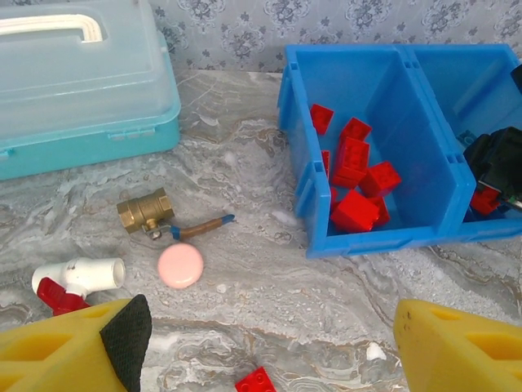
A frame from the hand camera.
If the robot collected items in top-down order as shown in the photo, which of the round pink disc or the white handle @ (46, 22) would be collected earlier?
Answer: the white handle
If the goal is to get the bright blue divided plastic bin @ (421, 94) nearer the photo's vertical midline, should I tap its left or right side?
Answer: right
Which side edge, left or right, would the bright blue divided plastic bin @ (421, 94) leave the frame through if it took the longest horizontal path out?
Answer: left
To stop the white handle from being pushed sideways into the brass valve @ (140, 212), which side of the white handle should a stopper go on, left or right, as the camera sees it?
Answer: right
Should someone who says the brass valve appears left of the gripper in the wrist camera view be corrected?
Answer: no
Is the gripper's horizontal pixel coordinate smaller or larger than the round pink disc's, when x is measured from the left edge of the camera image?
Answer: larger
